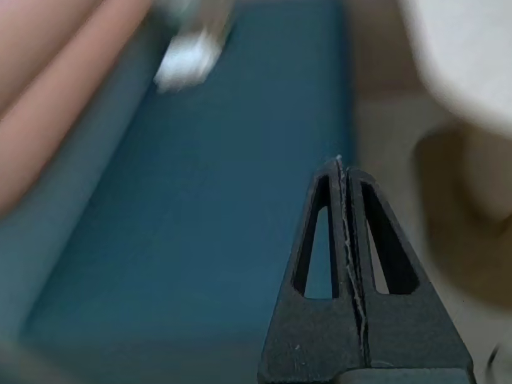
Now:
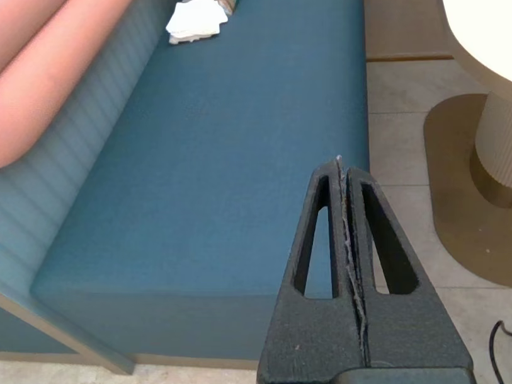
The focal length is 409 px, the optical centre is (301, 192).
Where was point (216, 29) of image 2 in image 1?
[203, 77]
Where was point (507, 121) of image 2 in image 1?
[488, 151]
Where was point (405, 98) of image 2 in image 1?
[389, 133]
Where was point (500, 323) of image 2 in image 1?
[499, 346]
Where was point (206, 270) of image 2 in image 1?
[200, 309]
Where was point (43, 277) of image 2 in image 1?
[34, 324]
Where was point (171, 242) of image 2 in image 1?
[164, 283]
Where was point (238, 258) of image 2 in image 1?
[231, 295]
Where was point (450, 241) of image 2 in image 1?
[442, 271]
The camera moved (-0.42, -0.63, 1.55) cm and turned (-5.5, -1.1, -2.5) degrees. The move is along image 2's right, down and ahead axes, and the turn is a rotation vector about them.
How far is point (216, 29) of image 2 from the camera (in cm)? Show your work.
Same point in image 1: (203, 77)
Lens distortion: small
Corrected for the turn = (203, 77) rotated by (5.5, 1.1, 2.5) degrees = (214, 30)
Shift in x = 214 - 216 = -2 px, too small to triangulate
Depth by eye ≈ 101.8 cm
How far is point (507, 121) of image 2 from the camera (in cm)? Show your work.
Same point in image 1: (488, 151)
Lens distortion: small
Corrected for the turn = (488, 151) rotated by (5.5, 1.1, 2.5) degrees = (503, 119)
Shift in x = 503 - 507 = -4 px, too small to triangulate
Depth by eye ≈ 96.6 cm
